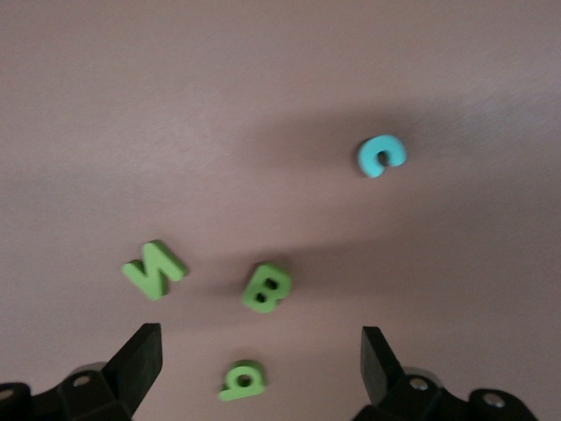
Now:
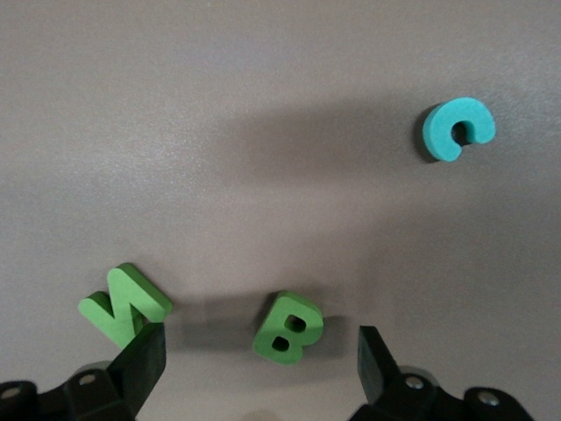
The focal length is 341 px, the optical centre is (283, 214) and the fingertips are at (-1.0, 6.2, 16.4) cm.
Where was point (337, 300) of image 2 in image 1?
[300, 268]
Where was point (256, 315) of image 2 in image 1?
[245, 277]
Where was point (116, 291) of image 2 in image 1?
[148, 259]
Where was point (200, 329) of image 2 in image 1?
[206, 286]
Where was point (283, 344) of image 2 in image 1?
[263, 297]
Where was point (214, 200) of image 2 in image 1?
[218, 198]
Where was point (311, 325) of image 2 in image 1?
[283, 285]
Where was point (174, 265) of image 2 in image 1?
[190, 242]
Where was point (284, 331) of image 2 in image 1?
[263, 289]
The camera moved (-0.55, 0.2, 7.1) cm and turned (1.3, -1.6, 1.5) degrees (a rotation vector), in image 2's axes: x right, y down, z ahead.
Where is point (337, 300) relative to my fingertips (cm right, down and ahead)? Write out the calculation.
Match in image 1: (300, 268)
Lens distortion: small
With the camera's turn undone = (300, 268) rotated by (-1.3, 1.6, -1.5) degrees = (311, 275)
Disparity in x = 311 - 337 = -26 px
Pixels from centre = 311 - 283 = 28 px
Depth = (focal length · move right - pixels from centre · move ahead) / disparity = (341 · (-0.55) - 28 · 7.1) / (-26) = (-187.55 - 198.8) / (-26) = -386.35 / (-26) = 14.9 cm
Right of the camera = (x - centre x) · depth / focal length = (337 - 283) · 14.9 / 341 = 2.4 cm
Down from the camera = (y - centre y) · depth / focal length = (300 - 214) · 14.9 / 341 = 3.8 cm
From the fingertips = (right, down, depth) - fingertips = (2.4, 3.8, 14.9) - (-1.0, 6.2, 16.4) = (3.4, -2.4, -1.5) cm
Between the fingers? no
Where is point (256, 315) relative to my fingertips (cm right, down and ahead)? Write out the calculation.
Match in image 1: (245, 277)
Lens distortion: small
With the camera's turn undone = (245, 277) rotated by (-1.3, 1.6, -1.5) degrees = (256, 286)
Disparity in y = 286 - 315 = -29 px
Pixels from centre = 286 - 214 = 72 px
Depth = (focal length · move down - pixels from centre · move ahead) / disparity = (341 · 0.2 - 72 · 7.1) / (-29) = (68.2 - 511.2) / (-29) = -443 / (-29) = 15.3 cm
Right of the camera = (x - centre x) · depth / focal length = (256 - 283) · 15.3 / 341 = -1.2 cm
Down from the camera = (y - centre y) · depth / focal length = (315 - 214) · 15.3 / 341 = 4.5 cm
From the fingertips = (right, down, depth) - fingertips = (-1.2, 4.5, 15.3) - (-1.0, 6.2, 16.4) = (-0.2, -1.7, -1.1) cm
Between the fingers? maybe
